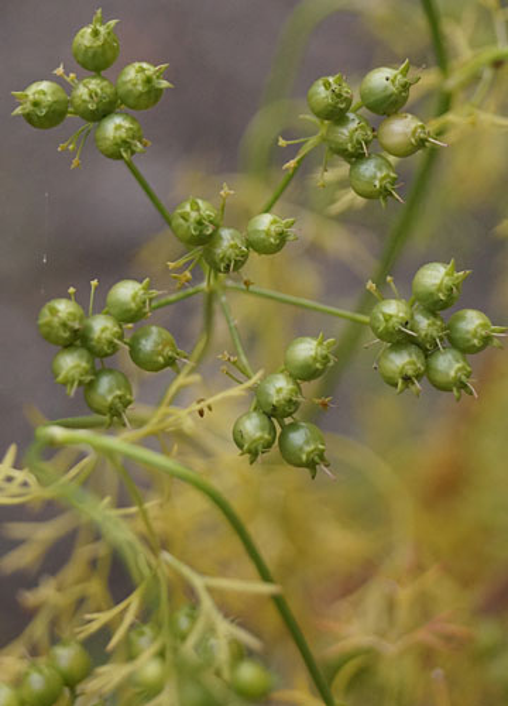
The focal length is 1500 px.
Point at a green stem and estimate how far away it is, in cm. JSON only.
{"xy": [299, 302], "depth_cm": 14.6}
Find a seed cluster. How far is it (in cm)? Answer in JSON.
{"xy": [96, 95], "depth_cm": 13.8}
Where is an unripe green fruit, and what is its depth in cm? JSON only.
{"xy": [96, 44], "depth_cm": 13.8}
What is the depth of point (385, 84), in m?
0.137
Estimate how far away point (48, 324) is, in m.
0.134
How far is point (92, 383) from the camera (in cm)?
13.6
